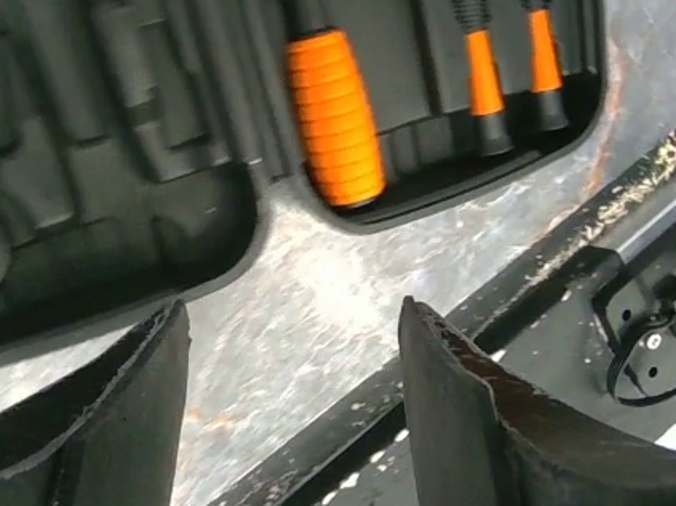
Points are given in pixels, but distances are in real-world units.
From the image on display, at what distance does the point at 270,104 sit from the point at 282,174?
0.025 metres

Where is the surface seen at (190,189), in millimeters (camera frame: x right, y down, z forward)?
(-53, -23, 246)

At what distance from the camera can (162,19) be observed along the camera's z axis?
0.708 feet

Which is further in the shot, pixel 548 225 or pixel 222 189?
pixel 548 225

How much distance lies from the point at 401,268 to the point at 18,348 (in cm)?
15.8

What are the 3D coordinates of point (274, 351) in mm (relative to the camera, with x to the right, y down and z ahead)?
(-27, 41, 289)

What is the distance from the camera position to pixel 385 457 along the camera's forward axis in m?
0.321

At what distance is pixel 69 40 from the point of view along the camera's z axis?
21.6cm

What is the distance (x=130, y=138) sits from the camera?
0.230 meters

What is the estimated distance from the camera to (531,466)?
6.7cm

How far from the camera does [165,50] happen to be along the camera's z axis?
0.219 metres

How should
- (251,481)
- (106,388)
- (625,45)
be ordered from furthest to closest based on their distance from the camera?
(625,45), (251,481), (106,388)

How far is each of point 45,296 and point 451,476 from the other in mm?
181

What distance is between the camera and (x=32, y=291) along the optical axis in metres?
0.232

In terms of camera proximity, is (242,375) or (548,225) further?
(548,225)

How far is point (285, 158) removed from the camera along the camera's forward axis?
0.239 m

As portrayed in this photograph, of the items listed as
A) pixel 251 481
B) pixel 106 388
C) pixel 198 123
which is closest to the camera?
pixel 106 388

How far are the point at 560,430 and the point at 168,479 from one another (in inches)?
2.74

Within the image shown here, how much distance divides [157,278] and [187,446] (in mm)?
80

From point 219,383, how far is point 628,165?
0.219 m

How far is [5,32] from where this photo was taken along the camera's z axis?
0.704ft

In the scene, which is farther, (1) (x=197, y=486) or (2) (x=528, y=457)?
(1) (x=197, y=486)

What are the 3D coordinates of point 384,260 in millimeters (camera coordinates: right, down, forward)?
(19, 3, 300)
